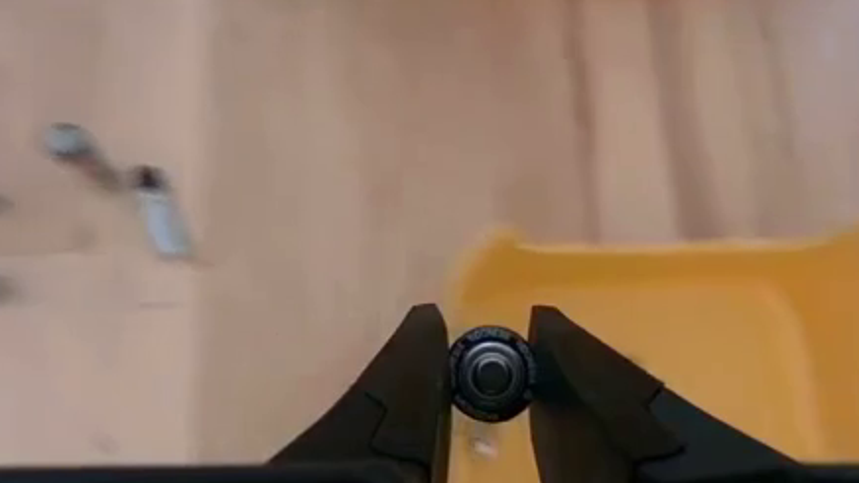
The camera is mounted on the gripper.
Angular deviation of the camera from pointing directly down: 15°
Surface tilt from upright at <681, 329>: 90°
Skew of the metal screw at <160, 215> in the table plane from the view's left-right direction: 66°
